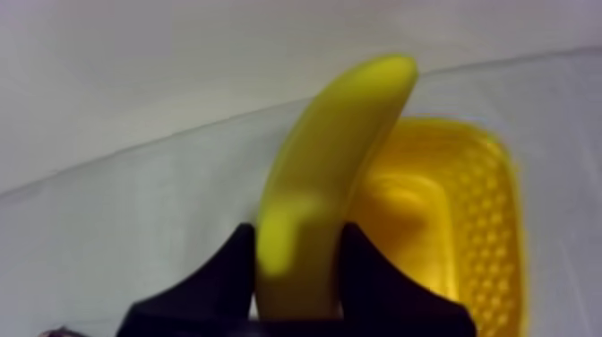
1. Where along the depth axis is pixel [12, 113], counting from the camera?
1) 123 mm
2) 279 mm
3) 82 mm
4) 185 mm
2
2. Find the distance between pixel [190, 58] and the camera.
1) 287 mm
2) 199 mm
1
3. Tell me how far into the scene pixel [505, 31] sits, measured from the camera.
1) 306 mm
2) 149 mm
1
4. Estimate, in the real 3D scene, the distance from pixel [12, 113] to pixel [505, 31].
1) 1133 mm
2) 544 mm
2
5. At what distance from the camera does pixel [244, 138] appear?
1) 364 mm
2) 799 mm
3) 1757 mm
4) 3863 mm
1
